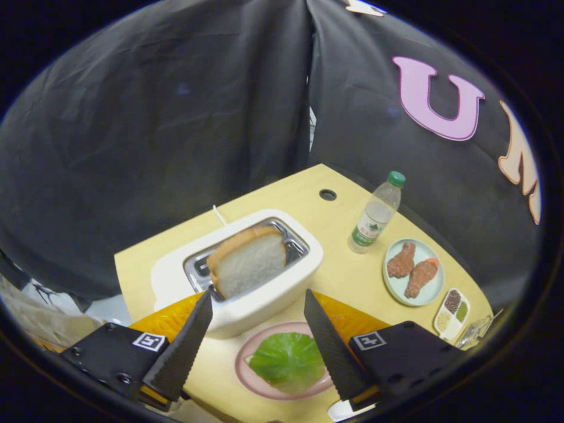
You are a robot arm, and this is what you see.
Query: Give me the range from the camera to point column 393, row 299. Give it in inches. Answer in a sentence.
Result: The photo places point column 393, row 299 at a depth of 13.2 in.
Query: Which is at a greater distance from the camera, point column 313, row 107 or point column 343, row 275? Answer in a sentence.
Result: Of the two, point column 313, row 107 and point column 343, row 275, the farther is point column 313, row 107.
Query: how far away is point column 189, row 244 from the camera in this shot
Give it in inches. Answer in a sentence.
Result: Along the camera's viewing axis, point column 189, row 244 is 8.6 in out.
